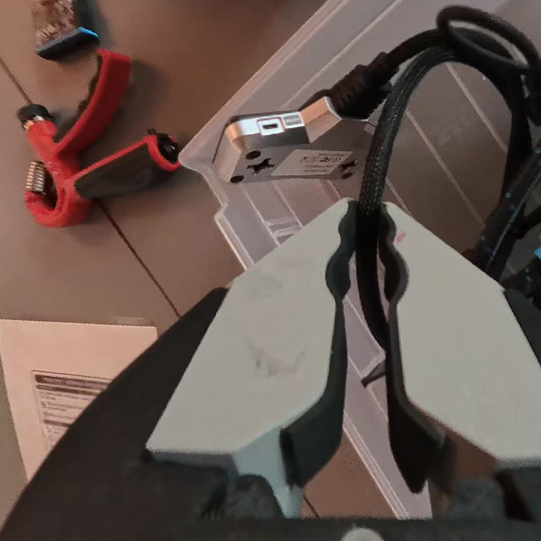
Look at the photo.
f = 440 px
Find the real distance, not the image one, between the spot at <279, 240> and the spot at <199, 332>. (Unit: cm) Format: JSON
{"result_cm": 15.6}

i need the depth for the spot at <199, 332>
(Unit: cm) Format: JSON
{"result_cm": 9.0}

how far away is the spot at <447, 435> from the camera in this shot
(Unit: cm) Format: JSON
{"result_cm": 6.5}

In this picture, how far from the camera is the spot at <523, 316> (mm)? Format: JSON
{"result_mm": 80}

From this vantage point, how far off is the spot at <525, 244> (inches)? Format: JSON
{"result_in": 9.0}

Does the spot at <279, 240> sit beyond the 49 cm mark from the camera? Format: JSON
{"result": false}

